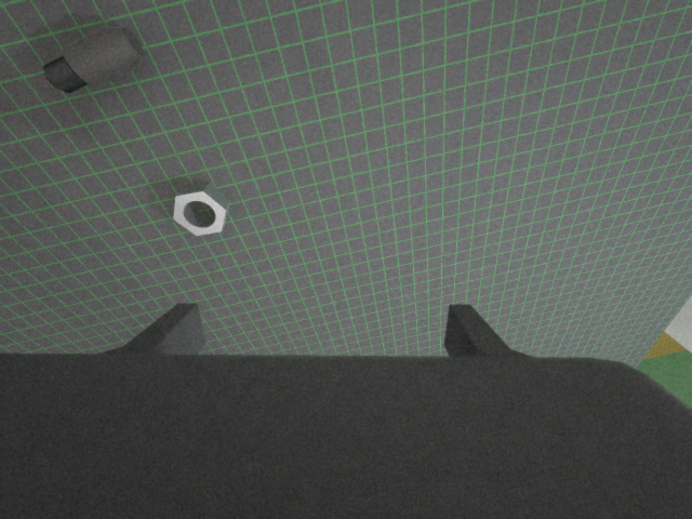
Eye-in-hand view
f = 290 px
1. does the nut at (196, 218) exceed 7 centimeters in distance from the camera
yep
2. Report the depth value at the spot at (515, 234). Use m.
Estimated at 0.221 meters.
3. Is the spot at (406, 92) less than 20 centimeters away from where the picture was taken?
yep
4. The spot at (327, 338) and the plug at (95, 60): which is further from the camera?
Looks like the spot at (327, 338).
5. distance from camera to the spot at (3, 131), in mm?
The camera is 141 millimeters from the spot at (3, 131).
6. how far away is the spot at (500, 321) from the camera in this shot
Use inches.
About 11.2 inches from the camera.
